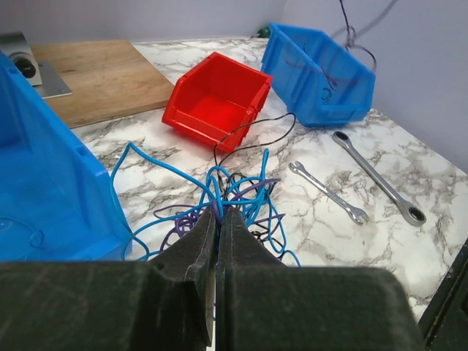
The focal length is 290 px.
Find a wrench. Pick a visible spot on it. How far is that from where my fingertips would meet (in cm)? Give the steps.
Where the fingertips would meet: pixel (223, 215), depth ≈ 14.9 cm
Wrench: pixel (413, 215), depth ≈ 47.0 cm
Forward = object depth - fingertip depth = 47.0 - 14.9 = 32.1 cm
Right of the fingertips ≈ 30.1 cm
Down from the fingertips ≈ 4.2 cm
Straight-line distance = √(forward² + right² + down²) = √(32.1² + 30.1² + 4.2²) = 44.2 cm
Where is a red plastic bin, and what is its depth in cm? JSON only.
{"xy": [220, 95], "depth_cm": 55.5}
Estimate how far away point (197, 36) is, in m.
0.733
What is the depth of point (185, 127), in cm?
42.3
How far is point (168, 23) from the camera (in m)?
0.661
